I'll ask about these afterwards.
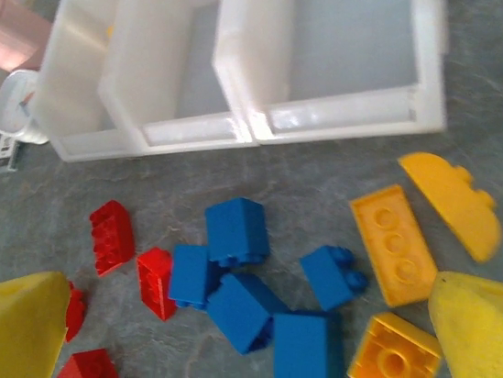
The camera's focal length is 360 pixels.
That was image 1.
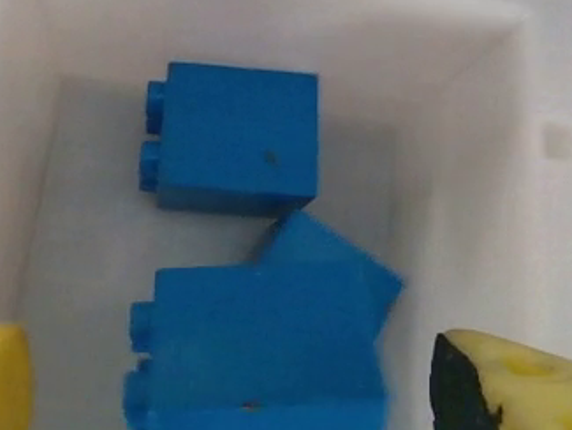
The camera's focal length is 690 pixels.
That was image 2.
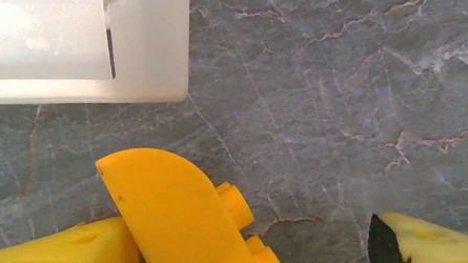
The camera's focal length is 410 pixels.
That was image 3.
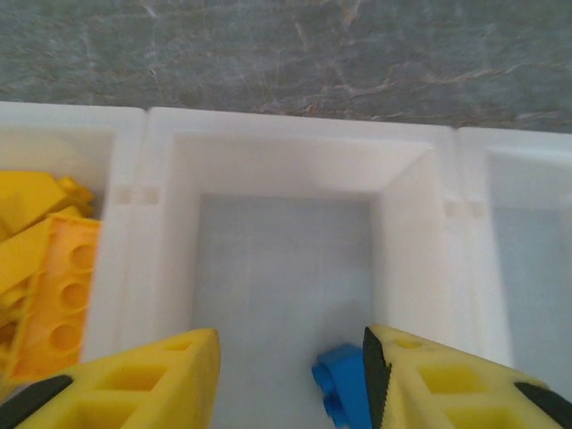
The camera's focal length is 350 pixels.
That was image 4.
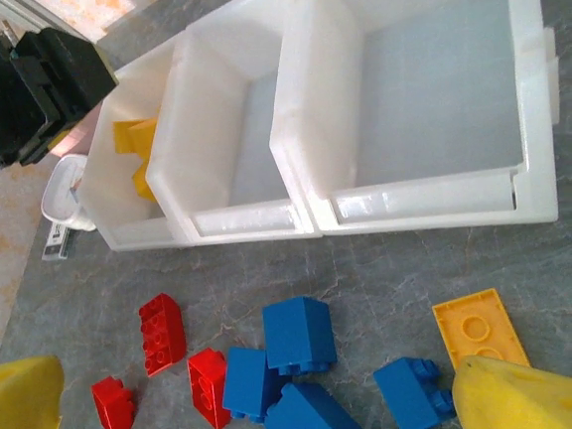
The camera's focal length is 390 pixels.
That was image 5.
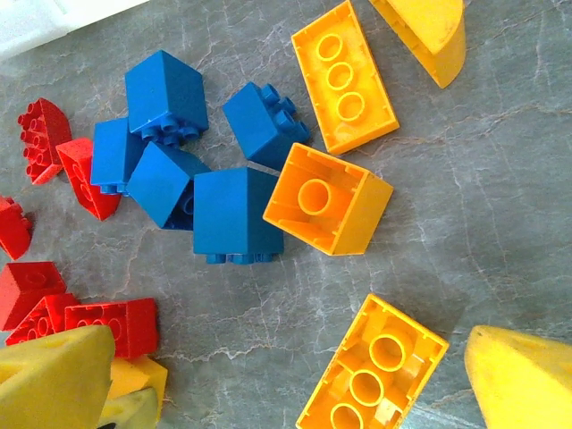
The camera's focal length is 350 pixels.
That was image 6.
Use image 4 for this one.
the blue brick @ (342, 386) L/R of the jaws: right
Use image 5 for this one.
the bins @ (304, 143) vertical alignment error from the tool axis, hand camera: 0.02 meters up
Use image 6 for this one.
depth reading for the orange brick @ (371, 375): 0.14 meters
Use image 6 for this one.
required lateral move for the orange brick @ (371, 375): right
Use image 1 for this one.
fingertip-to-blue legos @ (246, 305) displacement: 0.00 meters left, then 0.11 meters down, then 0.09 meters forward
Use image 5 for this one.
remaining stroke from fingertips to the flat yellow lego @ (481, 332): 0.08 meters
